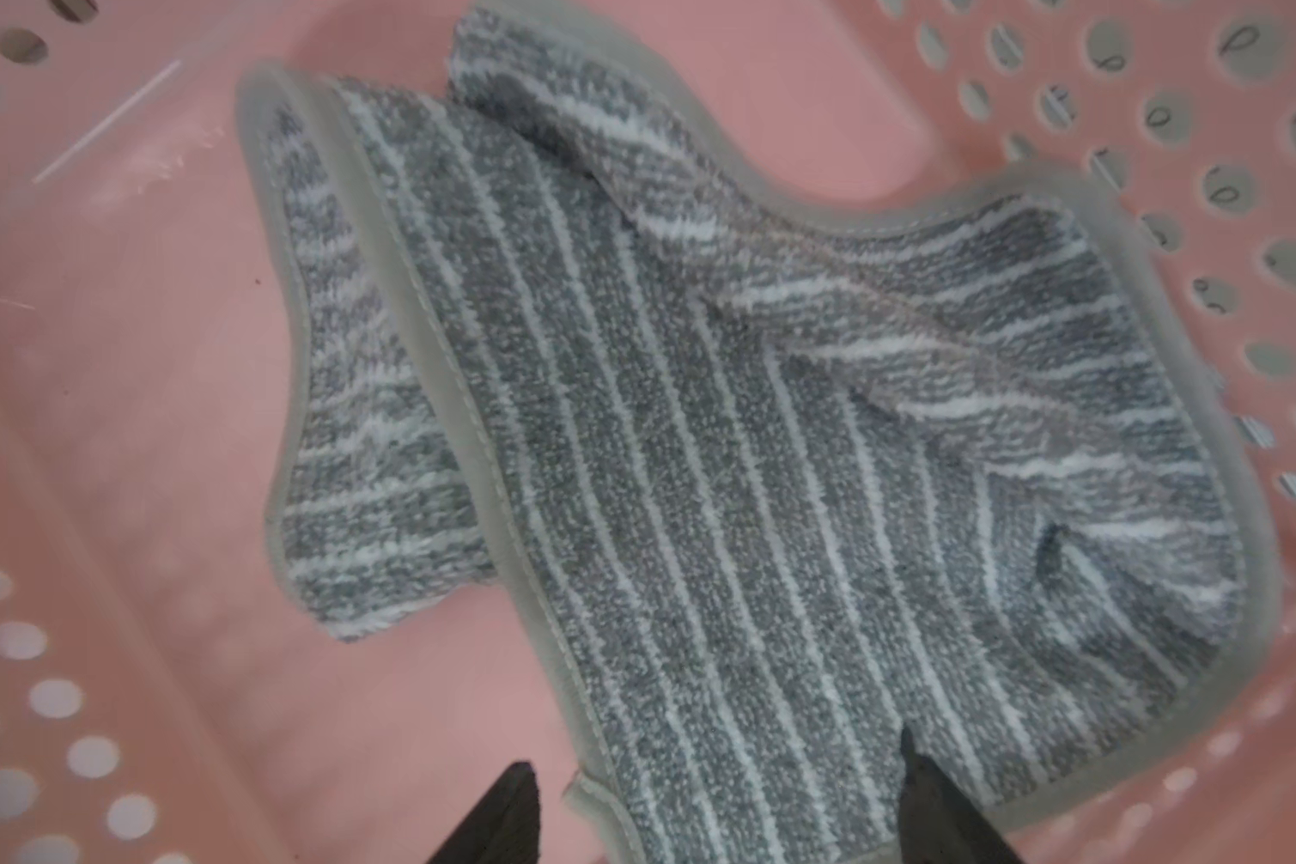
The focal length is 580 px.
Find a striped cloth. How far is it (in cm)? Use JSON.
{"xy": [862, 494], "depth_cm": 12.8}
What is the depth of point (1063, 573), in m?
0.132
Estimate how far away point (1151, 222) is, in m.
0.115
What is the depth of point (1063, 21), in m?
0.106
